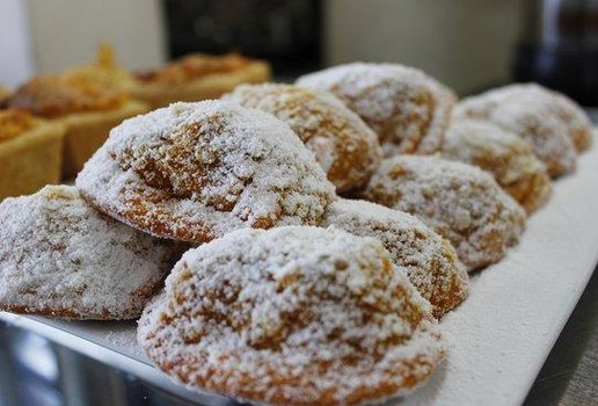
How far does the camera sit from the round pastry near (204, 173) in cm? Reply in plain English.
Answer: Maybe 38.1 centimetres.
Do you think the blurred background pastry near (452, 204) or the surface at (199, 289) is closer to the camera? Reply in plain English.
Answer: The surface at (199, 289) is closer.
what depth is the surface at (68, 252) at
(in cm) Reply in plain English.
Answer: 38.8 centimetres from the camera.
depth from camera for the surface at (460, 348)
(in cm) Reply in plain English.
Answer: About 36.3 centimetres.
